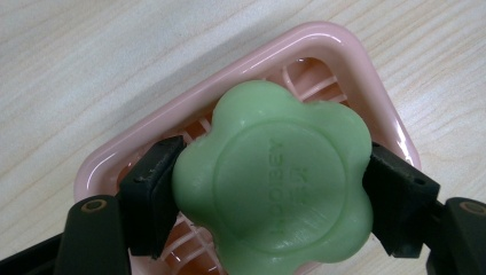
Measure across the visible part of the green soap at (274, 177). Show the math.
Actual size ≈ 5.6 cm
Edges: (173, 177), (361, 177)
Size in the image = 361 - 173 = 188 px
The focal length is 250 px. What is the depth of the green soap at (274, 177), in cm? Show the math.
Depth = focal length × actual size / size in the image = 250 × 5.6 / 188 = 7.4 cm
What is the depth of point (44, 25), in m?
0.111
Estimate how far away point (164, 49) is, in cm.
11.5
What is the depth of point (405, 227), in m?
0.069
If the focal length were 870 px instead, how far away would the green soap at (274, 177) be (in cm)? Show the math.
Depth = focal length × actual size / size in the image = 870 × 5.6 / 188 = 25.9 cm
